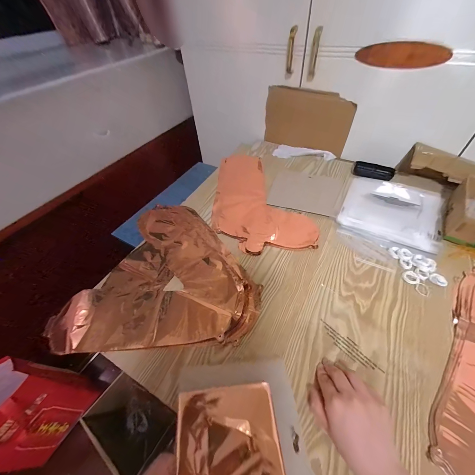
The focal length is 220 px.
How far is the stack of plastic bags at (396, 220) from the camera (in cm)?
56.3
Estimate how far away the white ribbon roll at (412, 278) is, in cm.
43.7
